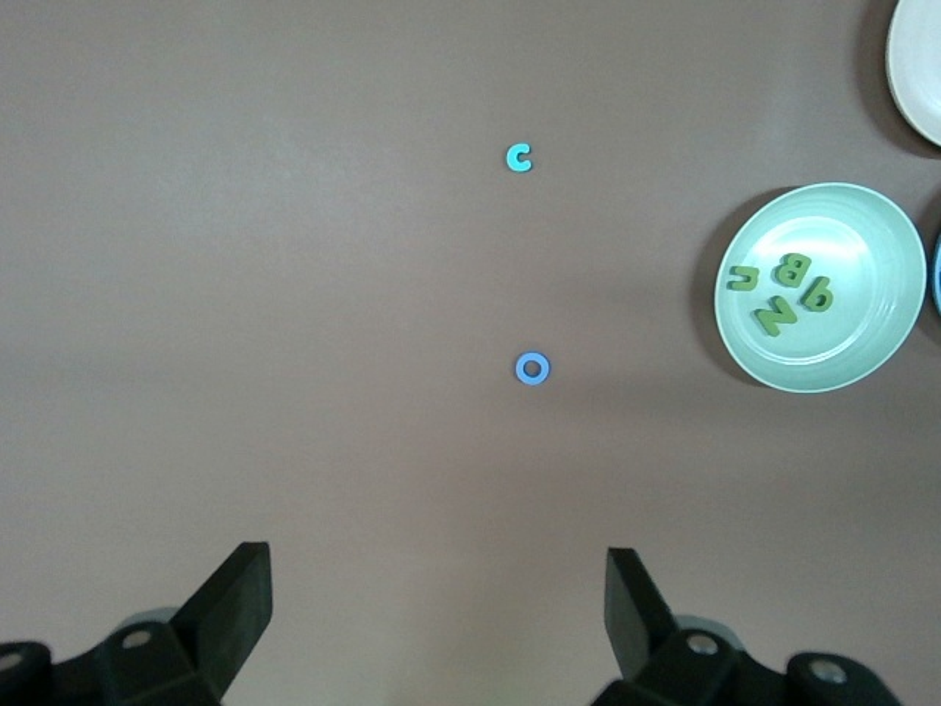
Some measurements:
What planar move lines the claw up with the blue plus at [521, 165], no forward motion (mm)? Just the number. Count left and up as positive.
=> [-53, 210]
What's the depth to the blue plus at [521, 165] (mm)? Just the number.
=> 531
